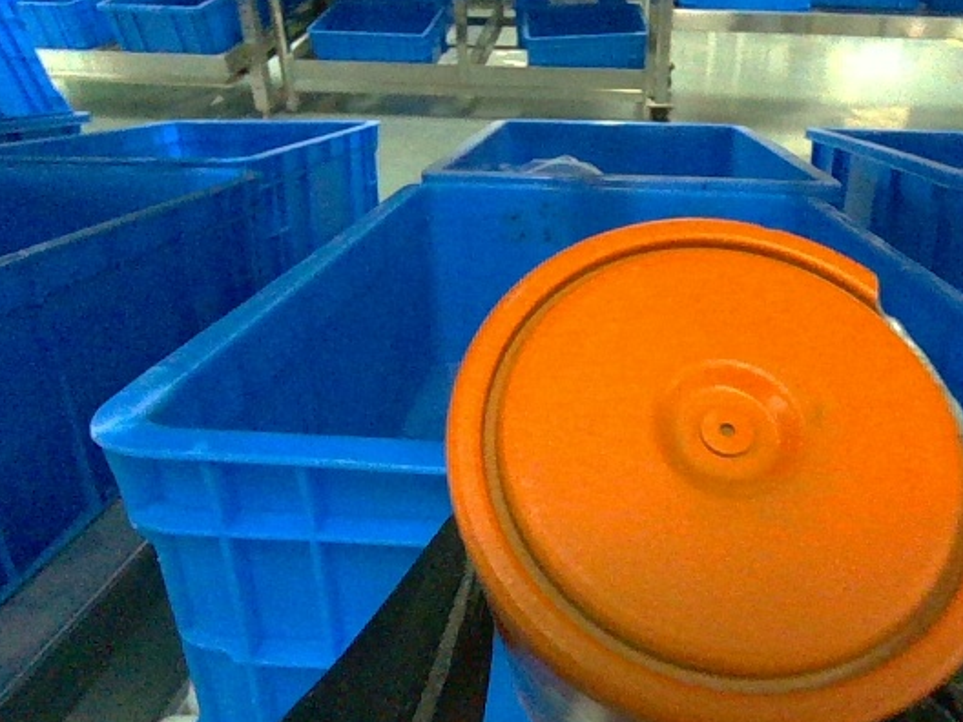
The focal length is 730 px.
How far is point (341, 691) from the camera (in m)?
0.063
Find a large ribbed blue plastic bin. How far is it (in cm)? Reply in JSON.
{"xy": [276, 456], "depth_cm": 19.2}
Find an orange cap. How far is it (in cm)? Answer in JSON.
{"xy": [714, 471], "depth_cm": 6.1}
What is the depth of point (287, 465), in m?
0.197
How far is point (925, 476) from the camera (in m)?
0.062
